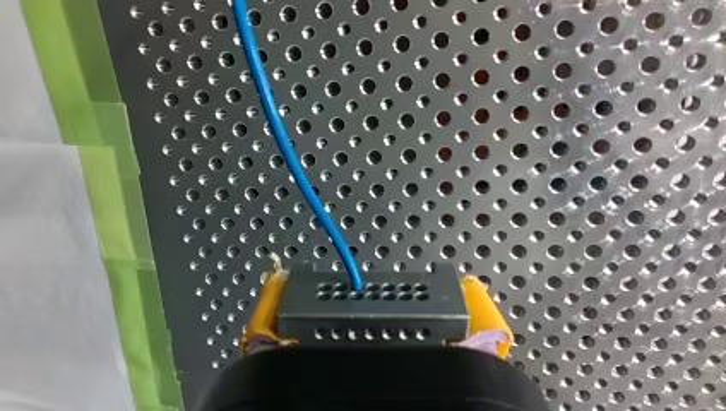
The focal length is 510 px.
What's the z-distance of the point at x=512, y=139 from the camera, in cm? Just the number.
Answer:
27.8
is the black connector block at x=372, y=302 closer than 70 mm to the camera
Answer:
No.
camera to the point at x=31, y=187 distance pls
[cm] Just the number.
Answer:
35.8
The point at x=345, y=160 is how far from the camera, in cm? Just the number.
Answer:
30.6
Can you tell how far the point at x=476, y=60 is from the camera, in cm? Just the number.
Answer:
26.7
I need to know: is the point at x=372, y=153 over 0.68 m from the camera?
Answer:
No.
